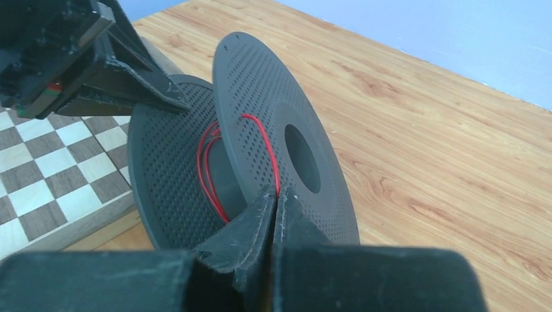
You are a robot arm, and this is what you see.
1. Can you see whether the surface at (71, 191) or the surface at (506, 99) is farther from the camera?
The surface at (506, 99)
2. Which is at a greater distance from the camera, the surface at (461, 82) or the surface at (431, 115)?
The surface at (461, 82)
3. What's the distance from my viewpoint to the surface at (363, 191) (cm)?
37.5 cm
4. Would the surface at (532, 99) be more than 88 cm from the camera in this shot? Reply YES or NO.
NO
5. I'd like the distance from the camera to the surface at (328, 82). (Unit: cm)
51.9 cm
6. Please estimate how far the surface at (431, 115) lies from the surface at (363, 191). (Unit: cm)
20.5 cm
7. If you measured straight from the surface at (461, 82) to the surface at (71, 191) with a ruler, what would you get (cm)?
60.4 cm
